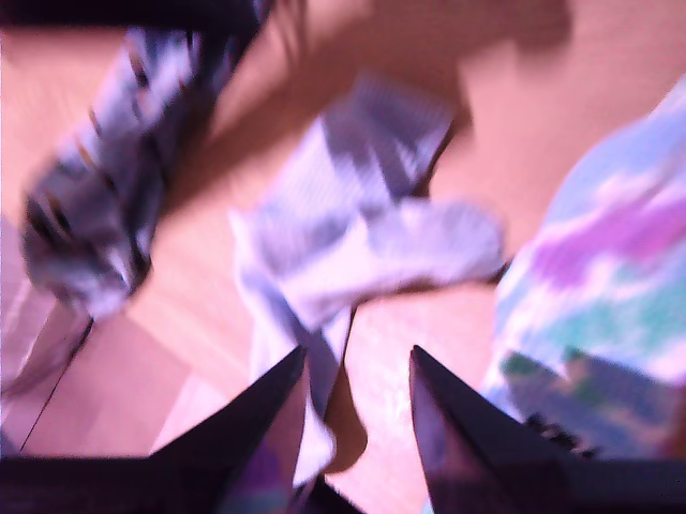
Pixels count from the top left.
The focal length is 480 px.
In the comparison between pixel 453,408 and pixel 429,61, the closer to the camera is pixel 453,408.
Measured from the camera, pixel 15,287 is 1.16 meters away.
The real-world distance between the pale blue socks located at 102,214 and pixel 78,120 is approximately 0.13 meters.
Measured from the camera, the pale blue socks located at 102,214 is 0.33 meters away.
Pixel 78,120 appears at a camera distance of 0.41 meters.
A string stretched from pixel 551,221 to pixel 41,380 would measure 1.57 meters.
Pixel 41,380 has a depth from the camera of 1.39 meters.
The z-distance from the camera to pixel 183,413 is 1.23 meters.
